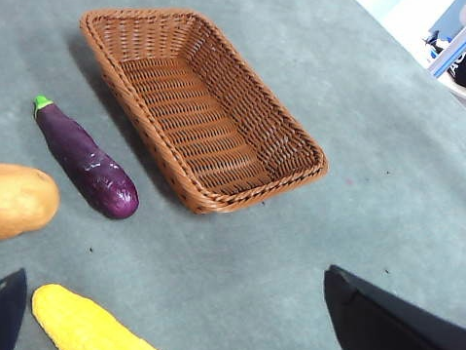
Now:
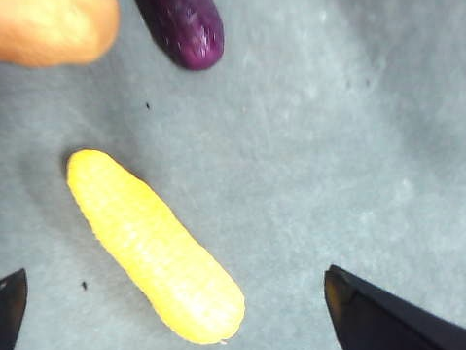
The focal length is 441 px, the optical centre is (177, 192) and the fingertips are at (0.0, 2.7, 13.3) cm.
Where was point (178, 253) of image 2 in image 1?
[121, 344]
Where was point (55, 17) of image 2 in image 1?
[12, 201]
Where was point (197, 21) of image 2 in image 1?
[114, 186]
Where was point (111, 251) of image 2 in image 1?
out of view
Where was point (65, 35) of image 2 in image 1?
[20, 212]
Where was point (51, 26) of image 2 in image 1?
[9, 208]
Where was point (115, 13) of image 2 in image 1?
[54, 192]
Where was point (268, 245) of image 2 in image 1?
[207, 337]
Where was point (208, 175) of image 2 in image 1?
[146, 291]
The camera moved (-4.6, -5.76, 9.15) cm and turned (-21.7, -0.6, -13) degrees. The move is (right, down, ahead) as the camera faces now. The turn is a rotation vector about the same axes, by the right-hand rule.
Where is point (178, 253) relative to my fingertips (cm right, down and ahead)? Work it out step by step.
In image 1: (121, 344)
Lens distortion: small
Corrected for the turn = (121, 344) rotated by (21.7, 0.6, 13) degrees = (116, 158)
Disparity in y = 158 - 253 = -95 px
Pixels from centre = 158 - 192 = -34 px
Depth = (focal length * move down - pixels from centre * move ahead) / disparity = (441 * (-5.76) - (-34) * 9.15) / (-95) = (-2540.16 - (-311.1)) / (-95) = -2229.06 / (-95) = 23.5 cm
Right of the camera = (x - centre x) * depth / focal length = (178 - 177) * 23.5 / 441 = 0.1 cm
Down from the camera = (y - centre y) * depth / focal length = (253 - 192) * 23.5 / 441 = 3.3 cm
Offset = (right, down, depth) - fingertips = (0.1, 3.3, 23.5) - (0.0, 2.7, 13.3) = (0.1, 0.6, 10.2) cm
If I closed now, would that point be between the fingertips? no
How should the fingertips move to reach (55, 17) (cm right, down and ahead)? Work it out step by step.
In image 1: (12, 201)
Lens distortion: small
Corrected for the turn = (12, 201) rotated by (21.7, 0.6, 13) degrees = (26, -13)
Disparity in y = -13 - 17 = -30 px
Pixels from centre = -13 - 192 = -205 px
Depth = (focal length * move down - pixels from centre * move ahead) / disparity = (441 * (-5.76) - (-205) * 9.15) / (-30) = (-2540.16 - (-1875.75)) / (-30) = -664.41 / (-30) = 22.1 cm
Right of the camera = (x - centre x) * depth / focal length = (55 - 177) * 22.1 / 441 = -6.1 cm
Down from the camera = (y - centre y) * depth / focal length = (17 - 192) * 22.1 / 441 = -8.8 cm
Offset = (right, down, depth) - fingertips = (-6.1, -8.8, 22.1) - (0.0, 2.7, 13.3) = (-6.1, -11.5, 8.8) cm
If I closed now, would that point be between the fingertips? no
